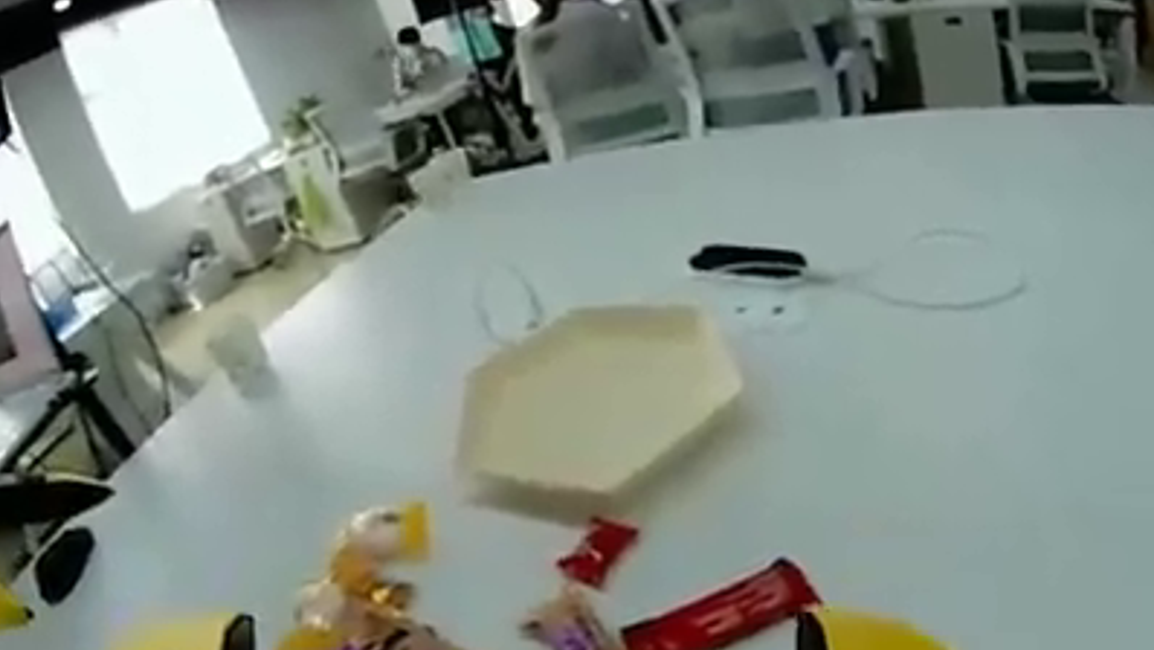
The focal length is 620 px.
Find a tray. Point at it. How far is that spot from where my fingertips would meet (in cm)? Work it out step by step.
Where the fingertips would meet: pixel (577, 585), depth ≈ 12.8 cm
Tray: pixel (590, 404), depth ≈ 44.7 cm
Ahead = object depth − fingertip depth = 44.7 − 12.8 = 31.9 cm
Right of the fingertips ≈ 3.6 cm
Down from the fingertips ≈ -0.4 cm
Total distance = √(ahead² + right² + down²) = √(31.9² + 3.6² + (-0.4)²) = 32.1 cm
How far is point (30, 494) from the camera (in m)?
0.273
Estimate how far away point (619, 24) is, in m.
1.871
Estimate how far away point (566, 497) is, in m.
0.380
